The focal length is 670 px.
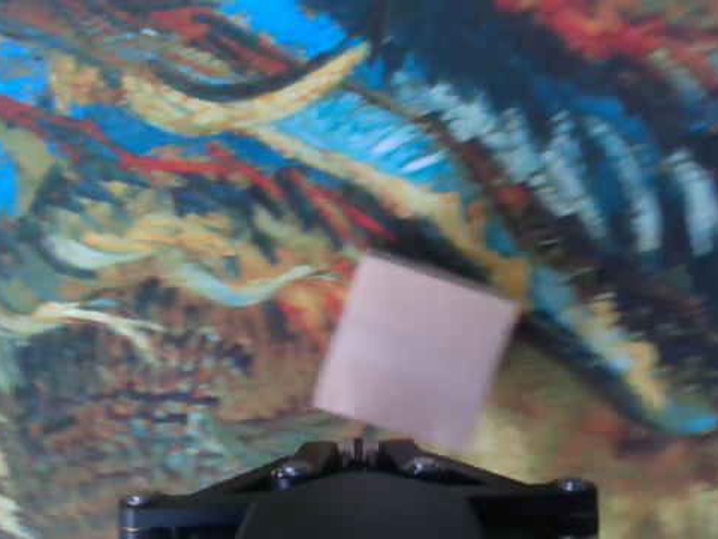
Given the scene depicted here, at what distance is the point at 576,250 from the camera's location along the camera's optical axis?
0.29 meters

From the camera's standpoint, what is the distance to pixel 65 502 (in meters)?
0.31

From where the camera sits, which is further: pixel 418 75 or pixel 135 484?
pixel 135 484

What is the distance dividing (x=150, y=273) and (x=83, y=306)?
0.03m

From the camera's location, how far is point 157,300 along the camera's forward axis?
30.1 centimetres

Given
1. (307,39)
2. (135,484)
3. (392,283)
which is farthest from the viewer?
(135,484)

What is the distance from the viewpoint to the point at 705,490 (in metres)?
0.31

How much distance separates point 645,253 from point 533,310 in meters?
0.05

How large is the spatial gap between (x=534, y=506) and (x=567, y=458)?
7.93 inches

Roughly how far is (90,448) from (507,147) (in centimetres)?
22.8

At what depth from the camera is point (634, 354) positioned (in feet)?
0.98

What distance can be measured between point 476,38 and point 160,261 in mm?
167

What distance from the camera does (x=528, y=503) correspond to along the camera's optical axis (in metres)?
0.12

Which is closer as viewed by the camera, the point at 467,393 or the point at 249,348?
the point at 467,393

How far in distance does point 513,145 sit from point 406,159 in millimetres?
47

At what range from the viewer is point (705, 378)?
0.986 ft

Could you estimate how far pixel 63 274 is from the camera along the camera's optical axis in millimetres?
300

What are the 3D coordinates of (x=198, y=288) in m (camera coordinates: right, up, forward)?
(-0.071, -0.008, 0.300)

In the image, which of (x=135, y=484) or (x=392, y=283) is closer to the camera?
(x=392, y=283)

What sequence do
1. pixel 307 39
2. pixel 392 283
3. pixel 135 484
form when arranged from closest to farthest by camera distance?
pixel 392 283 → pixel 307 39 → pixel 135 484

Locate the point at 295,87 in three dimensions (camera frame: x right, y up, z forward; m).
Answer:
(-0.027, 0.078, 0.289)

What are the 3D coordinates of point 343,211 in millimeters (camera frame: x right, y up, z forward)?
(-7, 25, 295)

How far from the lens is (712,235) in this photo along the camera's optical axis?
0.962 ft
